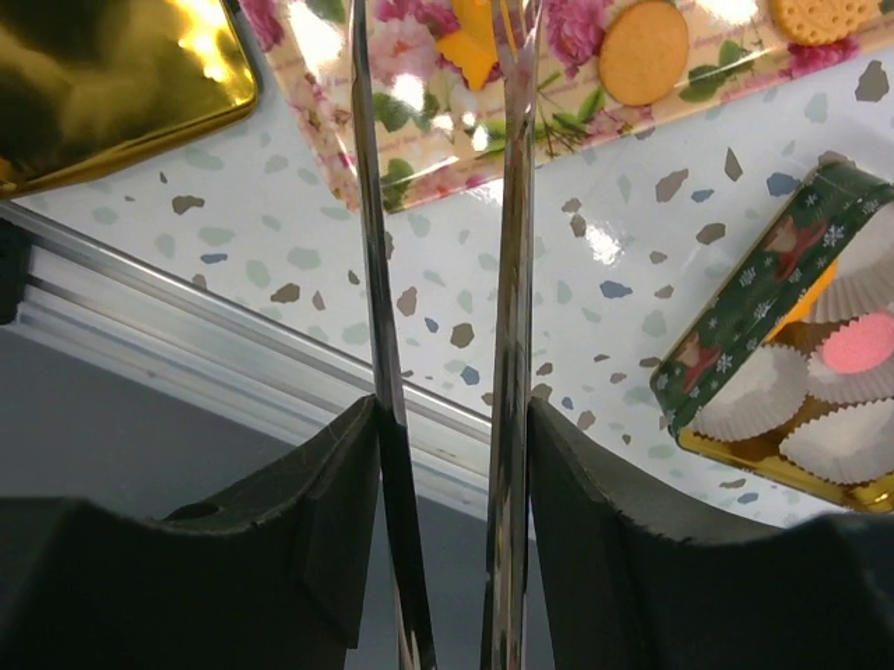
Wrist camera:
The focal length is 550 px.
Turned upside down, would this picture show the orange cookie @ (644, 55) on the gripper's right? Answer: no
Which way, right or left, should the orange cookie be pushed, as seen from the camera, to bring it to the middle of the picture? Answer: left
